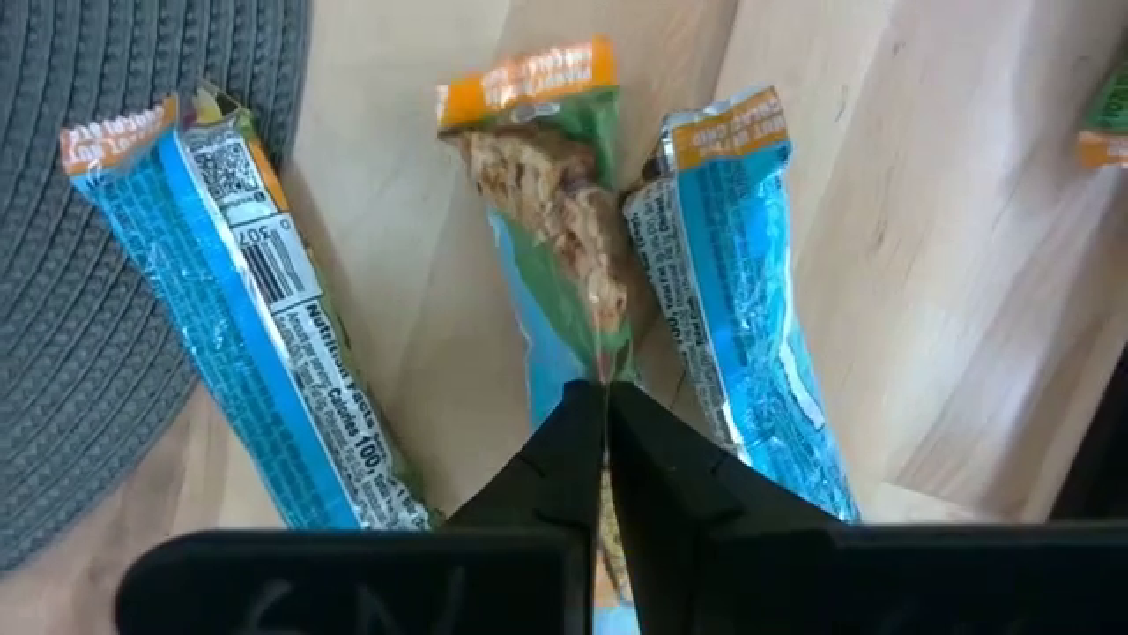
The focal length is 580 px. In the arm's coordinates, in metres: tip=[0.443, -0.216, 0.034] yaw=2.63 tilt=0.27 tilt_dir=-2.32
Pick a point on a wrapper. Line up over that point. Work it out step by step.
Wrapper: at (600, 360)
Spot straight below the gripper: (593, 372)
Gap right in the image ≈ -0.004 m
Gap up in the image ≈ 0.008 m
Image right, in the arm's axes = (cos(yaw), sin(yaw)) = (cos(2.63), sin(2.63)) = (-0.872, 0.490)
Image up, in the arm's axes = (-sin(yaw), cos(yaw)) = (-0.490, -0.872)
Move = gap right × image right + gap up × image up = -0.004 × (-0.872, 0.490) + 0.008 × (-0.490, -0.872) = (0.000, -0.009) m
Target = tip + move = (0.443, -0.216) + (0.000, -0.009) = (0.443, -0.225) m
Length of the move = √(0.000² + (-0.009)²) = 0.009 m
Already lined up (within 0.02 m)? 0.009 < 0.02, so yes
